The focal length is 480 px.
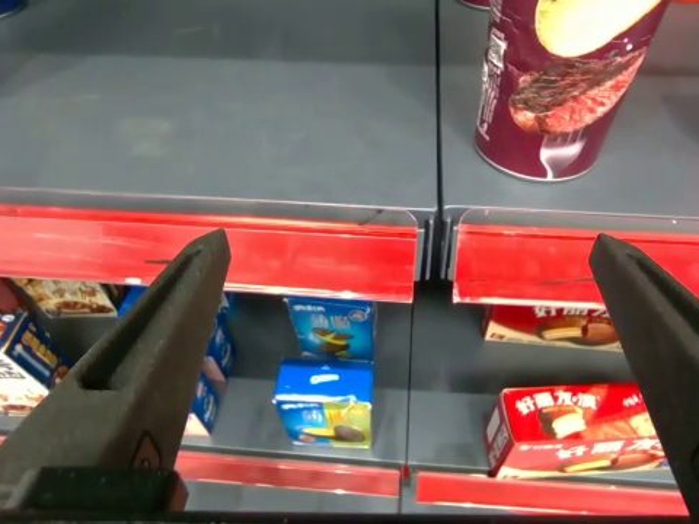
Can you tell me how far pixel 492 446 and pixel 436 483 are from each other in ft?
0.28

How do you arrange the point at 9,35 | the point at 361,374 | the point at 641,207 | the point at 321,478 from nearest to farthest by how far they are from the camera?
the point at 641,207
the point at 9,35
the point at 361,374
the point at 321,478

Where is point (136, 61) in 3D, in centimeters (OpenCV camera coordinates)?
(-14.8, -14.0, 34.0)

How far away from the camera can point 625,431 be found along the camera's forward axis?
447 millimetres

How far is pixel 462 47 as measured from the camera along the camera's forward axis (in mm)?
325

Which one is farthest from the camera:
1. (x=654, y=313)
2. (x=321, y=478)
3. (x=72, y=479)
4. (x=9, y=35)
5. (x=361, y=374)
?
(x=321, y=478)

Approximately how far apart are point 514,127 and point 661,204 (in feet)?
0.26

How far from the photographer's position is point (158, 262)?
25.4 centimetres

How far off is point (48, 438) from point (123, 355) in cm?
1.8

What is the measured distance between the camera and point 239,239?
241 mm

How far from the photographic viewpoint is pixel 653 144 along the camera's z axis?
0.801 ft

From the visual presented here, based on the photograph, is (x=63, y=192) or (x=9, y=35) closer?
(x=63, y=192)

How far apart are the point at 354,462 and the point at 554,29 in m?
0.49

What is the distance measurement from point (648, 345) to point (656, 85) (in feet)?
0.85

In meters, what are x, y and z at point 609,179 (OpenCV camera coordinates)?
(0.130, -0.041, 0.230)

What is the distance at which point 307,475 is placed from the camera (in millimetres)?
562

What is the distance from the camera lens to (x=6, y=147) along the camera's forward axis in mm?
284

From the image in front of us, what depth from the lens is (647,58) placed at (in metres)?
0.30

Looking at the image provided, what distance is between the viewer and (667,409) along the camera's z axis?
0.09 m

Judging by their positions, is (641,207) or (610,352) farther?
(610,352)

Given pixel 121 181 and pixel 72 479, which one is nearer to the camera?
pixel 72 479

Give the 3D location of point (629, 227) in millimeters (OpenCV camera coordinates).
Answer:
(131, -16, 213)

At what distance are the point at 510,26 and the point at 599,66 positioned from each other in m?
0.04
